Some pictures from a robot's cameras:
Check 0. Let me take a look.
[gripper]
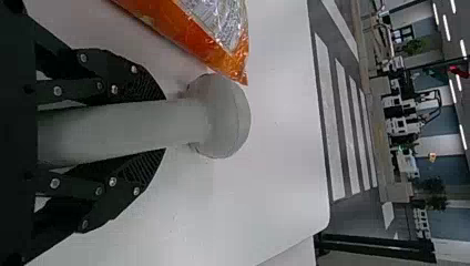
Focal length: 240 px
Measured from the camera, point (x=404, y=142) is twenty-seven feet away.
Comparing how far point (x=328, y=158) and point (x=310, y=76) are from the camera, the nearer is point (x=310, y=76).
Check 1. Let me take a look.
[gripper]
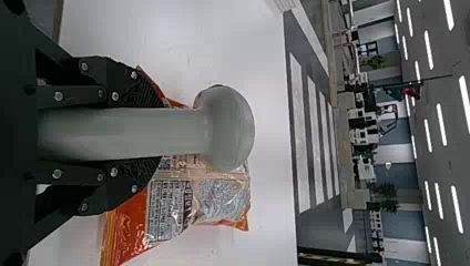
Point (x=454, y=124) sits twenty feet from the camera.
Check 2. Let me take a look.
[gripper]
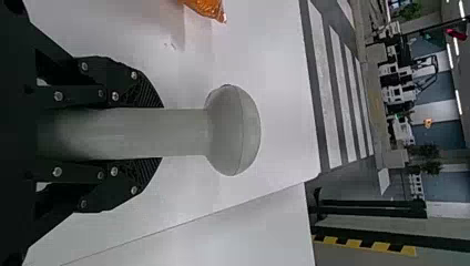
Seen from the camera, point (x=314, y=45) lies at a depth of ten feet.
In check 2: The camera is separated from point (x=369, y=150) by seventeen feet.
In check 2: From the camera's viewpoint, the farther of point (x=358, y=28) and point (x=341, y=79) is point (x=358, y=28).
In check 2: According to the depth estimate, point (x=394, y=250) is six feet from the camera.
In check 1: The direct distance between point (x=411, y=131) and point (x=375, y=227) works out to nineteen feet.
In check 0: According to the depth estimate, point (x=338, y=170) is ten feet from the camera.
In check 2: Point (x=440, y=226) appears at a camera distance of seven feet.
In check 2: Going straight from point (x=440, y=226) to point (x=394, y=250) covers two feet.
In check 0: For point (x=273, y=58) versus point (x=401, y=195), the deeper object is point (x=401, y=195).
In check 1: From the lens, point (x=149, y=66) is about one foot away.
